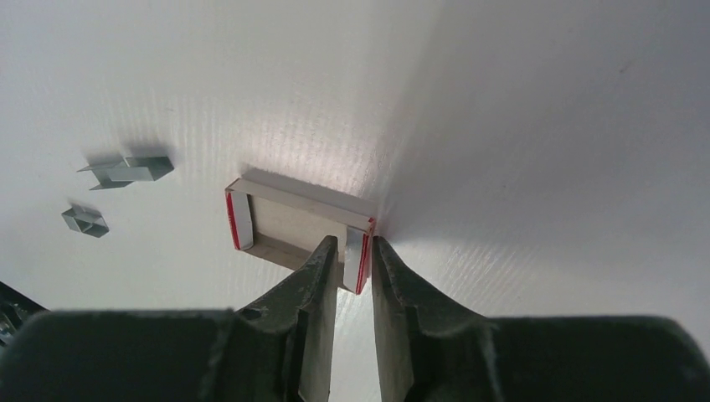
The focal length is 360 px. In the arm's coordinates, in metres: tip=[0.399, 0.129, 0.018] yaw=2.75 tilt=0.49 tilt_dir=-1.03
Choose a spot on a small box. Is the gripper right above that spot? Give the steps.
Small box: at (285, 213)
Going straight down, the gripper lands at: (355, 240)
Error right in the picture ≈ -0.036 m
Error up in the picture ≈ 0.001 m
Picture right, in the arm's axes = (cos(yaw), sin(yaw)) = (cos(2.75), sin(2.75)) = (-0.924, 0.382)
Picture up, in the arm's axes = (-sin(yaw), cos(yaw)) = (-0.382, -0.924)
Move = error right × picture right + error up × picture up = -0.036 × (-0.924, 0.382) + 0.001 × (-0.382, -0.924) = (0.033, -0.015) m
Goal = tip + move = (0.399, 0.129) + (0.033, -0.015) = (0.432, 0.114) m
Length of the move = √(0.033² + (-0.015)²) = 0.036 m
Lined up (within 0.02 m)? 0.036 ≥ 0.02, so no
